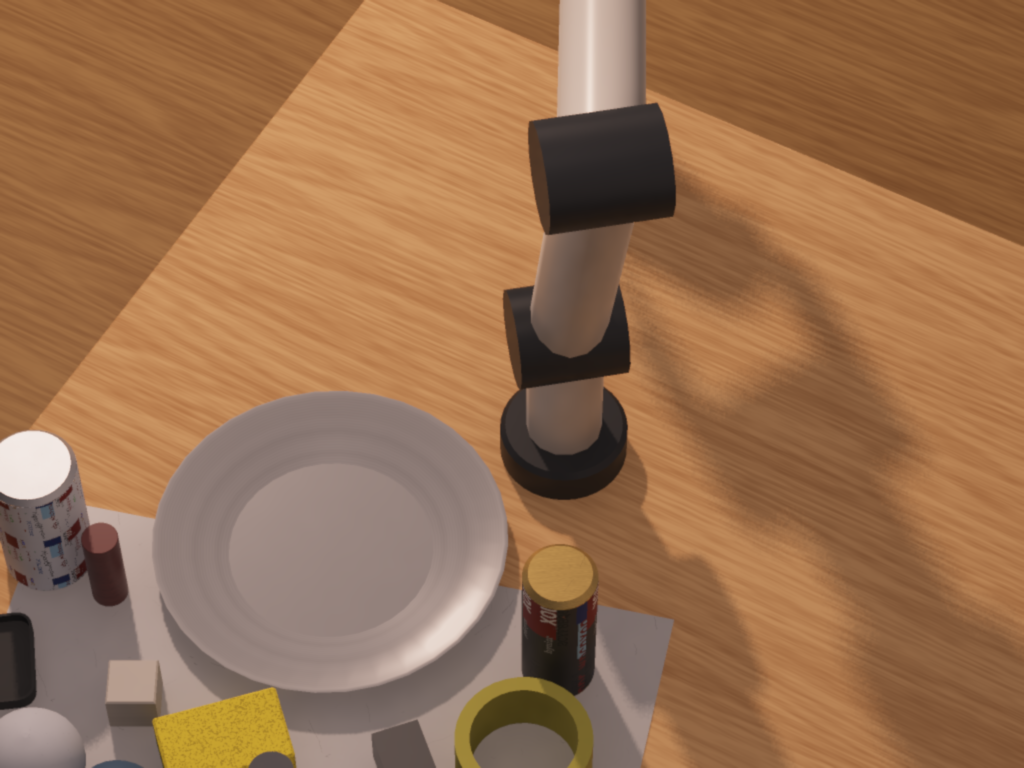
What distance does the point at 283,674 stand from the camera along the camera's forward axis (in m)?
2.211

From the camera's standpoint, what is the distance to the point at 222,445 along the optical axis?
232.4cm

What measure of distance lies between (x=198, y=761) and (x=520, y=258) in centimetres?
52.1

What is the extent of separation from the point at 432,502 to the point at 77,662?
0.289 m

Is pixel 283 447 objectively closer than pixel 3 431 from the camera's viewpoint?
Yes

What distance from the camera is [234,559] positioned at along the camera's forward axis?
2282mm

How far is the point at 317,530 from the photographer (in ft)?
7.535

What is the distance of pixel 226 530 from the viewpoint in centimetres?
229.5

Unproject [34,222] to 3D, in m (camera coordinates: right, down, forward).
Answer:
(-0.512, -0.173, 3.302)

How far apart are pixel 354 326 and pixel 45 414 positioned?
0.816 ft

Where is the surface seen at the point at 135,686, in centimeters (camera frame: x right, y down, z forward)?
(-26.7, 21.4, 218.4)

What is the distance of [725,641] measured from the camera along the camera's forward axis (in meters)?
2.248

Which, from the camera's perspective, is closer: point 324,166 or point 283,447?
point 283,447

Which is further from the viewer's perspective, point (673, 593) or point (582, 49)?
point (673, 593)

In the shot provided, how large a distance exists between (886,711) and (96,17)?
1.593 meters

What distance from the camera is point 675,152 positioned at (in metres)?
2.512

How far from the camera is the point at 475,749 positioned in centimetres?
219.5
